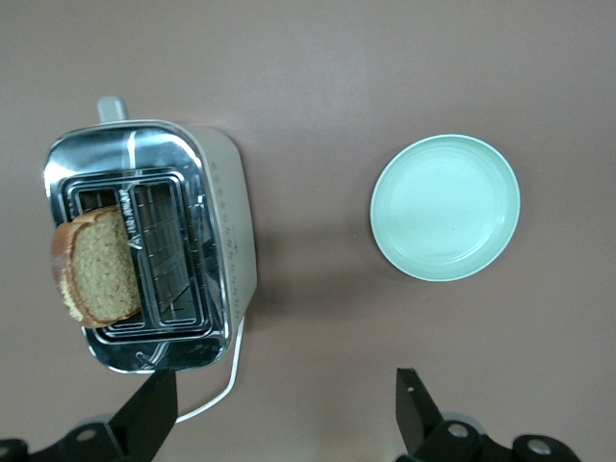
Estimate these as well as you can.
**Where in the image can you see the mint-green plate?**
(x=444, y=207)

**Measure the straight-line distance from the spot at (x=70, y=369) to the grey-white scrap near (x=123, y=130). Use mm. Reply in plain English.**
I can't spot any grey-white scrap.

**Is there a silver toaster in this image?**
yes

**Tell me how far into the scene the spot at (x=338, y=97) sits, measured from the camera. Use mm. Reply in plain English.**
Somewhere near 486 mm.

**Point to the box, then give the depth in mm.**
I'd need a view that shows the box, and this one doesn't.

